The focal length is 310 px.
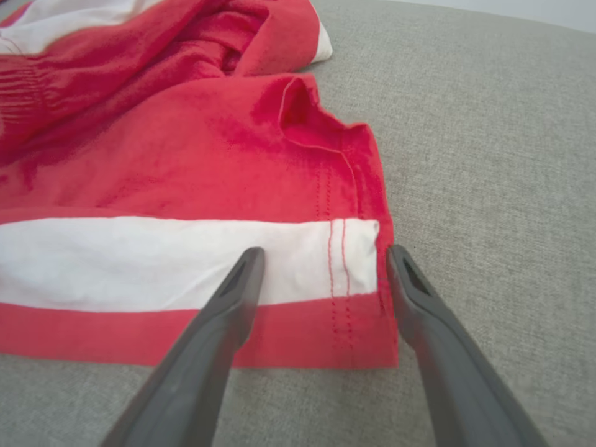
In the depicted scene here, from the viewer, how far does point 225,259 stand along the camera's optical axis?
0.12 m

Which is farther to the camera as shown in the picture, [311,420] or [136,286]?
[136,286]

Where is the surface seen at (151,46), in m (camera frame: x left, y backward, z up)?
(0.072, -0.164, 0.087)

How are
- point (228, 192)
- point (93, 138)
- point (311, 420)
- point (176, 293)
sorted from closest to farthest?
point (311, 420)
point (176, 293)
point (228, 192)
point (93, 138)

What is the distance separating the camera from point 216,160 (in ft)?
0.47

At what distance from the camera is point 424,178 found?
0.14 meters

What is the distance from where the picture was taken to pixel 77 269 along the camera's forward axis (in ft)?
0.41

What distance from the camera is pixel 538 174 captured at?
5.13 inches

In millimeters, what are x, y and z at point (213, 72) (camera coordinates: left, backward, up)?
(43, -166, 77)

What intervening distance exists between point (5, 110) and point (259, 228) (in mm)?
123

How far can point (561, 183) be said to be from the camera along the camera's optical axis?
0.13 meters

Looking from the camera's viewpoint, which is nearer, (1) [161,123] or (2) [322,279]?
(2) [322,279]

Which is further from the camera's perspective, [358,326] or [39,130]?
[39,130]

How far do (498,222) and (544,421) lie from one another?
0.07 meters

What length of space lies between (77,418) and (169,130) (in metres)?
0.12

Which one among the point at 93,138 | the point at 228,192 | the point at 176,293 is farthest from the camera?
the point at 93,138

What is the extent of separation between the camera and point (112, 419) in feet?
0.33

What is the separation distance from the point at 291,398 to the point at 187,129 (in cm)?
12.4

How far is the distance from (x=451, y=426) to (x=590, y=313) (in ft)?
0.27

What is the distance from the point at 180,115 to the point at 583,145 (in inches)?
7.90

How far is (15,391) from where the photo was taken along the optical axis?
4.38 inches

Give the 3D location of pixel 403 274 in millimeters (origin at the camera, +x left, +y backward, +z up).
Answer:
(-33, -91, -16)

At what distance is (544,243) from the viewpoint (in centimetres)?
11.0
